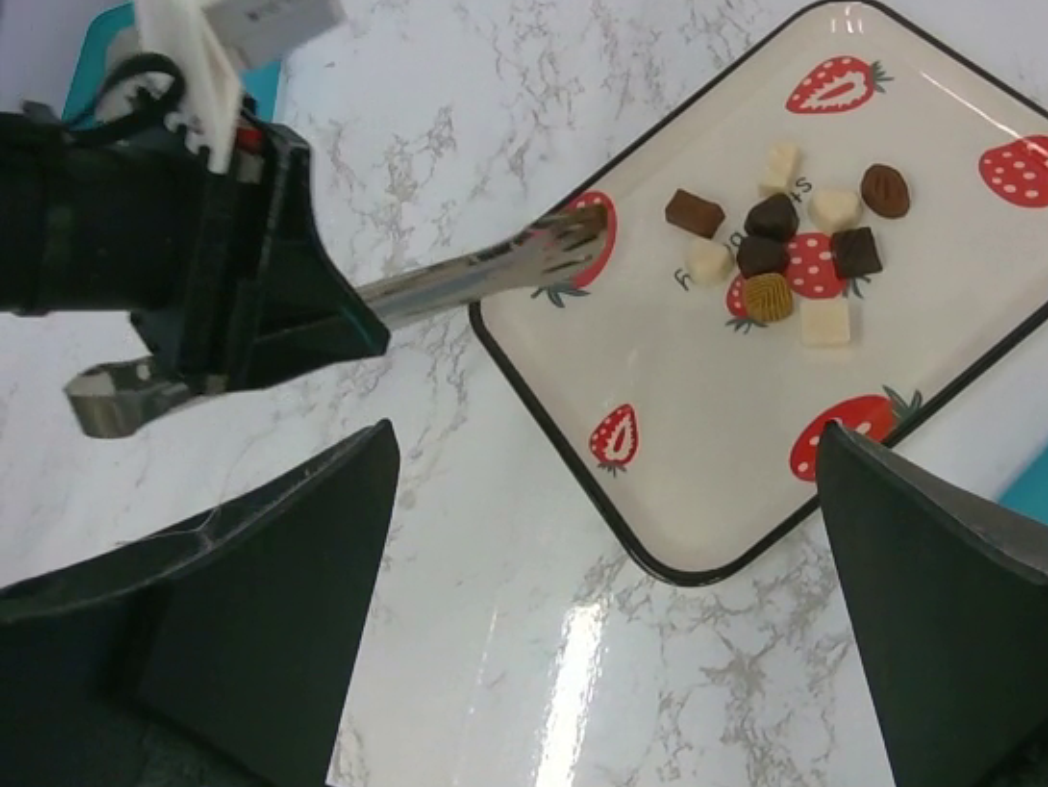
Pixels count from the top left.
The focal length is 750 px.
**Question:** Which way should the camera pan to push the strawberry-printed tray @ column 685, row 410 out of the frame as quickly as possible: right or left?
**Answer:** left

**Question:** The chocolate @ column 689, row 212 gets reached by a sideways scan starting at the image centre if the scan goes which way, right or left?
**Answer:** right

